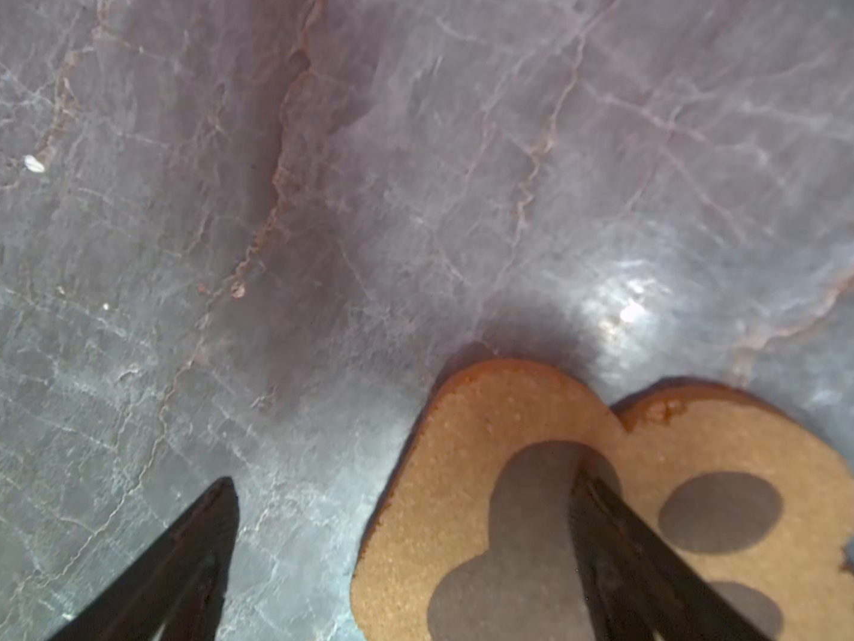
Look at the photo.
the brown coaster at (x=731, y=481) relative to the jaws, all three axes please
Use inches. Round it. Answer in a sentence.
Your fingertips get to the brown coaster at (x=731, y=481) if you move the hand 3 in right, 0 in up and 0 in back.

